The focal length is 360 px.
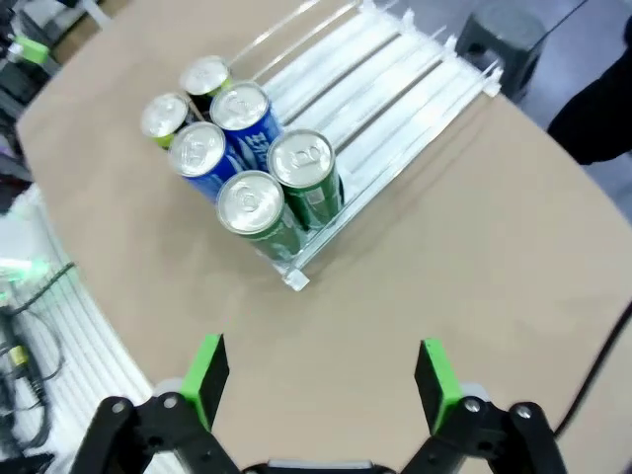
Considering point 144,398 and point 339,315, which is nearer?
point 339,315

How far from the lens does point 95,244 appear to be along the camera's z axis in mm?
439

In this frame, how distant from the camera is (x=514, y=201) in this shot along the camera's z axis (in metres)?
0.38

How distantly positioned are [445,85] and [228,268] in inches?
14.24

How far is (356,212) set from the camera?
39.5cm

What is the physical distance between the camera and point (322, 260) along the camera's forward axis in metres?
0.39

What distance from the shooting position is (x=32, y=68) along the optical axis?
146.2cm

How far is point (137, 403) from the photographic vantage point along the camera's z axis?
522 millimetres

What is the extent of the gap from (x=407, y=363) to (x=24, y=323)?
2.546ft

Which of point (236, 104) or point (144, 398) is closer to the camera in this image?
point (236, 104)

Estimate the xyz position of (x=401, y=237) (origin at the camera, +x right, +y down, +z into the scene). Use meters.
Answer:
(0.096, -0.010, 0.386)

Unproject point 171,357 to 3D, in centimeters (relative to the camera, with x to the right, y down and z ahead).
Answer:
(-17.5, 13.6, 39.3)

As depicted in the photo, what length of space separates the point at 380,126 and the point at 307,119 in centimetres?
9.1

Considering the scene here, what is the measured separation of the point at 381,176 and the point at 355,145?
5.0cm

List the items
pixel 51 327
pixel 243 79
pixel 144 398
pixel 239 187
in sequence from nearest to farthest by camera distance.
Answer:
pixel 239 187 → pixel 243 79 → pixel 144 398 → pixel 51 327

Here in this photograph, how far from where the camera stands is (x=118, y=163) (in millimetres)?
460

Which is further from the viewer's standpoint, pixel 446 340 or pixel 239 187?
pixel 446 340

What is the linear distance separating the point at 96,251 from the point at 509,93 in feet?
4.70

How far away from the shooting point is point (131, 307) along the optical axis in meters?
0.41

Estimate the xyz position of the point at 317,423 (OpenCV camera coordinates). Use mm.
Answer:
(3, 195, 358)

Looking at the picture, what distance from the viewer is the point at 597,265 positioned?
345mm

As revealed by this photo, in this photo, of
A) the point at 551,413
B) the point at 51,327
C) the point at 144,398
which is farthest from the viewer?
the point at 51,327

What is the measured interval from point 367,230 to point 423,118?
0.522 ft
